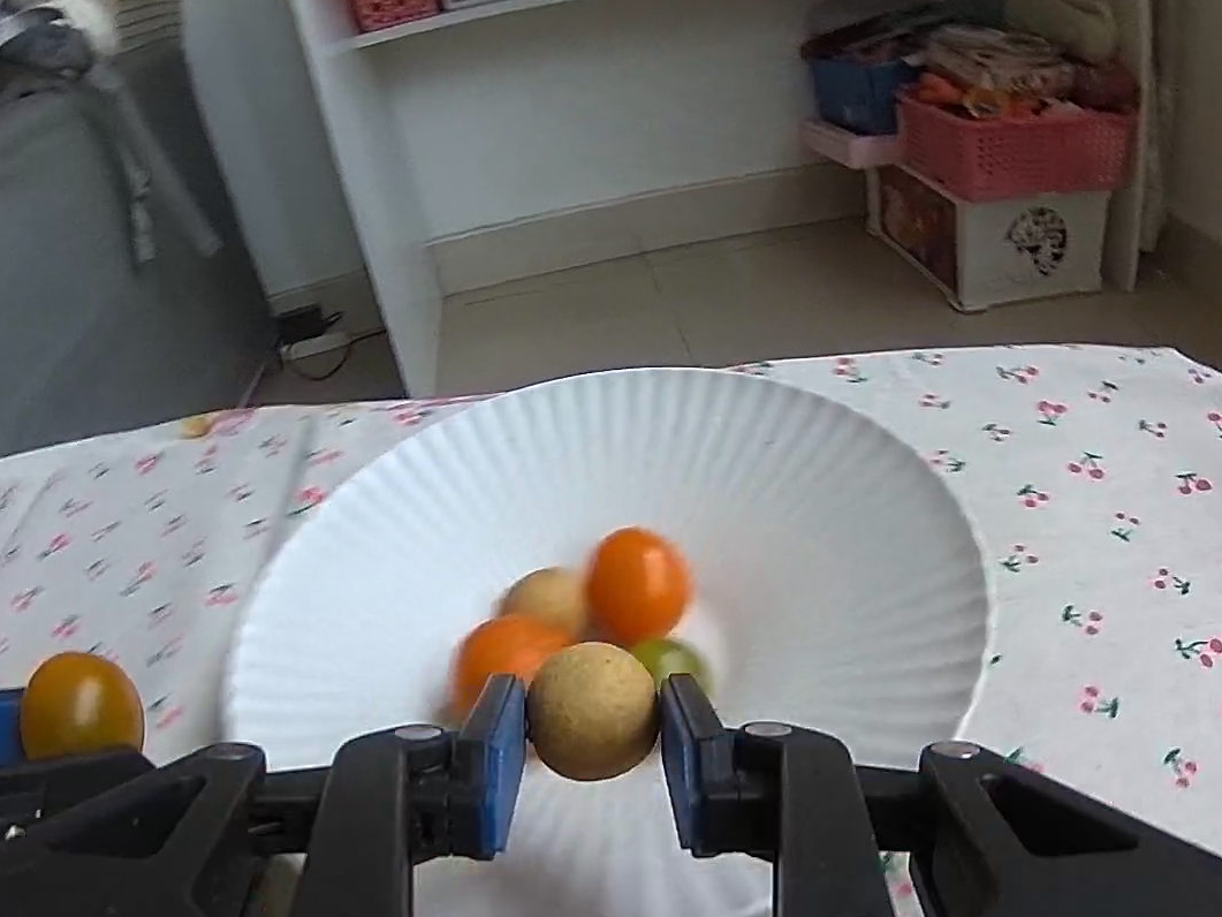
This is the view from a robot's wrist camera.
Query: In terms of the image's left and right, which way does the yellow-orange tomato at (82,703) go to reach the orange tomato at (639,584)?
A. left
B. right
Result: B
Query: Which way must the white plate at (837,615) move to reach the tan round fruit at (594,692), left or right?
A. left
B. right
Result: A
Query: Is the 7 cm finger gap wide enough to fit the orange tomato at (639,584)?
A. Yes
B. No
Result: A
Query: Would a robot that picked up the orange tomato at (639,584) and carried it to the yellow-orange tomato at (82,703) need to move it farther from the camera or closer to the camera?
A. farther
B. closer
Result: B
Query: Thinking about the white plate at (837,615), would the tan round fruit at (594,692) need to go farther away from the camera or closer to the camera to end up in the same spot?
A. farther
B. closer
Result: A
